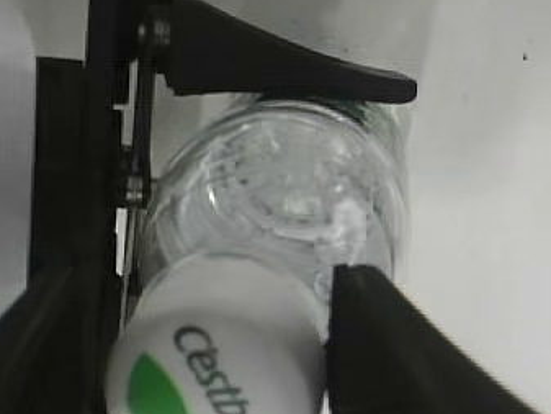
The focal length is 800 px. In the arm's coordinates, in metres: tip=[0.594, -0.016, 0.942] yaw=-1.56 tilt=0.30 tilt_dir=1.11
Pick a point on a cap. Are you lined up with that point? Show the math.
Cap: at (213, 406)
Spot straight below the gripper: (206, 325)
Offset right in the picture ≈ 0.004 m
Offset up in the picture ≈ -0.004 m
Picture right, in the arm's axes = (cos(yaw), sin(yaw)) = (cos(-1.56), sin(-1.56)) = (0.011, -1.000)
Picture up, in the arm's axes = (-sin(yaw), cos(yaw)) = (1.000, 0.011)
Move = offset right × picture right + offset up × picture up = 0.004 × (0.011, -1.000) + (-0.004) × (1.000, 0.011) = (-0.004, -0.004) m
Goal = tip + move = (0.594, -0.016) + (-0.004, -0.004) = (0.590, -0.020) m
Length of the move = √((-0.004)² + (-0.004)²) = 0.006 m
Lined up (within 0.02 m)? 0.006 < 0.02, so yes
